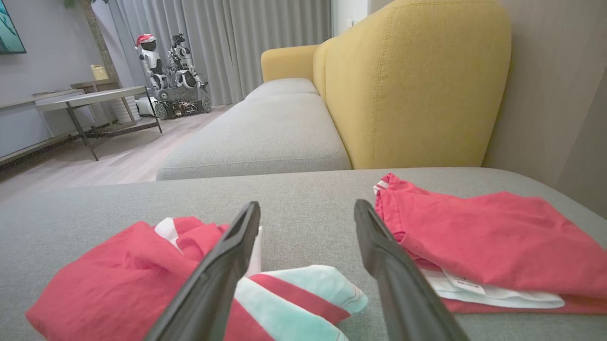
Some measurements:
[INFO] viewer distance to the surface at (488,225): 0.7 feet
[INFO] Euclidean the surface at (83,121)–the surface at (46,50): 2.5 feet
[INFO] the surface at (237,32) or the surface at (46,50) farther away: The surface at (237,32)
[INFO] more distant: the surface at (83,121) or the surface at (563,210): The surface at (83,121)
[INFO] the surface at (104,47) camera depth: 8.7 feet
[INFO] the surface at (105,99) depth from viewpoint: 5.6 feet
